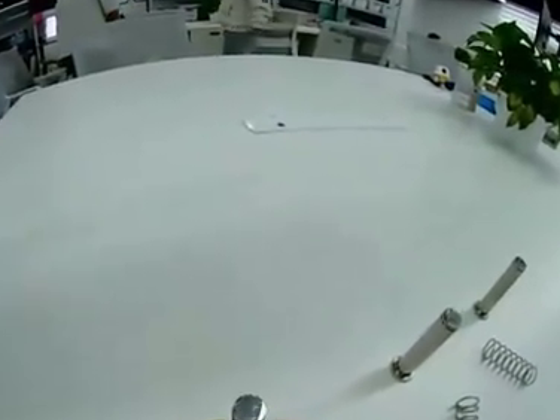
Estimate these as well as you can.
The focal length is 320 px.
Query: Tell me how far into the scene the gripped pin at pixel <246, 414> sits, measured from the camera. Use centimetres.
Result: 8.5 cm.
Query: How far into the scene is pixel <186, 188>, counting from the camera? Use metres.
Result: 0.284 m.
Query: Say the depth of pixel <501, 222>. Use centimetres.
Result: 32.7 cm.
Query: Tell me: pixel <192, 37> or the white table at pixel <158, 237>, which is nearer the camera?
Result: The white table at pixel <158, 237>.
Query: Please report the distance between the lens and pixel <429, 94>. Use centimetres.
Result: 87.9 cm.
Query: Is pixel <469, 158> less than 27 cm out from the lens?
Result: No.
